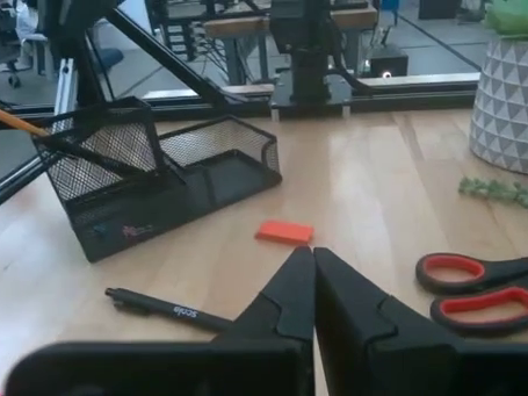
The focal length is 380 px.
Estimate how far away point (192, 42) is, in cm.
201.9
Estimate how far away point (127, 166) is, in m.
0.383
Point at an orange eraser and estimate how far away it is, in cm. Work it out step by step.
Position in the image: (286, 232)
Edge pixels: (260, 228), (311, 237)
Apparent size = sqrt((311 - 260)^2 + (237 - 228)^2) = 52 px
Actual size: about 4.7 cm
Distance from the camera = focal length * actual size / apparent size = 380 * 4.7 / 52 = 34.3 cm
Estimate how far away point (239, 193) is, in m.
0.386
